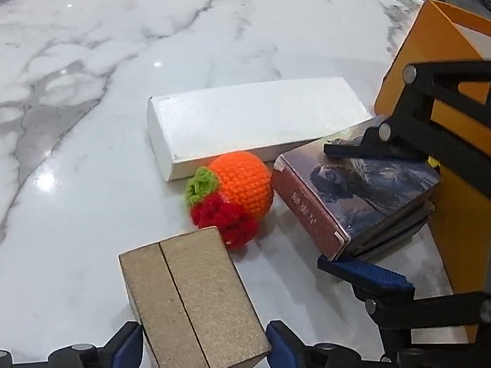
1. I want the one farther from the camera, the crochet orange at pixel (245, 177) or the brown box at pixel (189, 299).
The crochet orange
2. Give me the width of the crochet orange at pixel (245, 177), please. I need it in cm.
3.9 cm
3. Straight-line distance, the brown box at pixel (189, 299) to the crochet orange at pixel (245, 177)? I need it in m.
0.089 m
